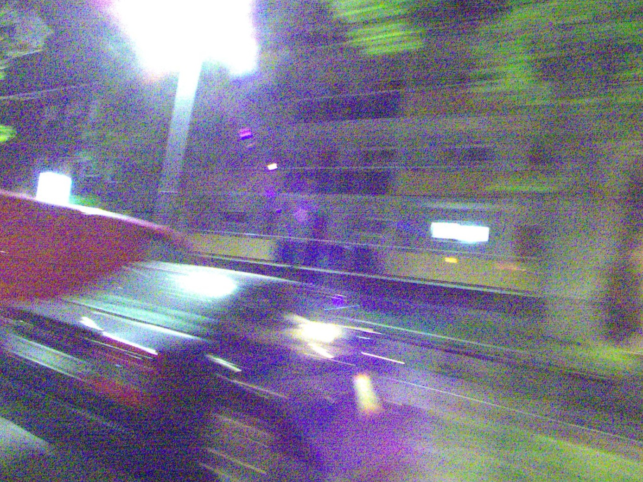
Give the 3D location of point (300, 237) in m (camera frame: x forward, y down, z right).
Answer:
(19.53, -0.13, -0.91)

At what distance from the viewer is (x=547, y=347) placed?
3028mm

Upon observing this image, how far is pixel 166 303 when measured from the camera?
3136 millimetres

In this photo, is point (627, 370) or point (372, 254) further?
point (372, 254)

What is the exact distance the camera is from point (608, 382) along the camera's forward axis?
7966mm

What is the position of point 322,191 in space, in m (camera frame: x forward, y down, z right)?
(17.87, -1.85, 0.04)

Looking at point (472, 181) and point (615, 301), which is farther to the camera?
point (472, 181)

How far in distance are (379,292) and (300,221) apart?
4.56 m

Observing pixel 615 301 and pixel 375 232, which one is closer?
pixel 615 301

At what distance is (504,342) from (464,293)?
6337 millimetres

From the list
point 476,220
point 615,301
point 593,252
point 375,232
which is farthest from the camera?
point 375,232

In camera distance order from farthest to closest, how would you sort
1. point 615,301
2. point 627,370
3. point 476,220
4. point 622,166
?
point 476,220
point 615,301
point 627,370
point 622,166

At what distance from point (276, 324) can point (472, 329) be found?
853 cm

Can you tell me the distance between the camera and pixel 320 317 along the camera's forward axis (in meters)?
4.10

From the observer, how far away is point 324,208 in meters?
19.2

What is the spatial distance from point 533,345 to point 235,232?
17221 millimetres

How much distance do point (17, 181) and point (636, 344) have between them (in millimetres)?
30447

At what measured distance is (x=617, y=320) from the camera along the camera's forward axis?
1072cm

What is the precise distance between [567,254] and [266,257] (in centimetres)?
1602

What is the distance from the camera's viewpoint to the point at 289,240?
779 inches

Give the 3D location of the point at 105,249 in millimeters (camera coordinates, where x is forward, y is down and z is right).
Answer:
(5136, 97, -2481)

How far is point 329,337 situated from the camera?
415cm

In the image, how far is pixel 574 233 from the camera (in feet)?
10.4
